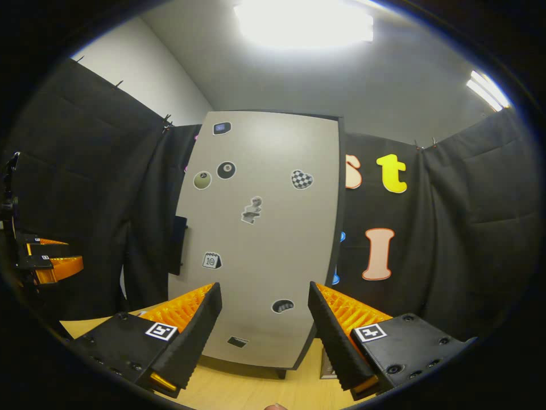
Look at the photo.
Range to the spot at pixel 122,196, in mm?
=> 558 mm.
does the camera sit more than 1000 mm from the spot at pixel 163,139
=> No.
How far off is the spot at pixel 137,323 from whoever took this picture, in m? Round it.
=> 0.05 m.
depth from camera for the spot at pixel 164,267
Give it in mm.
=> 558 mm.
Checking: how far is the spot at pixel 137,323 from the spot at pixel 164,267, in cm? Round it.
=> 64 cm.
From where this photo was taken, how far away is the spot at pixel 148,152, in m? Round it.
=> 0.64 m.
